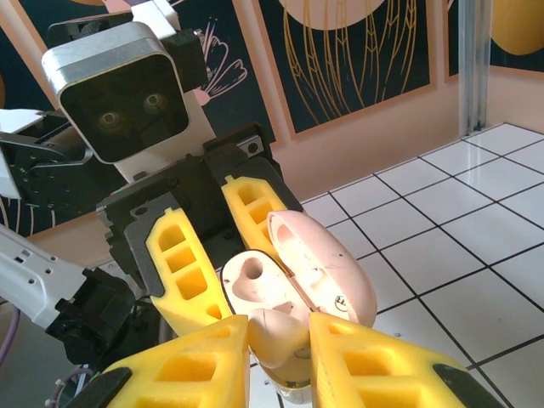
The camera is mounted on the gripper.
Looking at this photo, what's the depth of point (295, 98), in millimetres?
660

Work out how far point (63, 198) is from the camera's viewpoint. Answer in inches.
9.8

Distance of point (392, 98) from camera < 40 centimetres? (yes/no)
no

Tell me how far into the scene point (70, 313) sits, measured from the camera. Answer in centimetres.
35.6

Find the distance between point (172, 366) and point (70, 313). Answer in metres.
0.355

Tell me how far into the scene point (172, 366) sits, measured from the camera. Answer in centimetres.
6.9

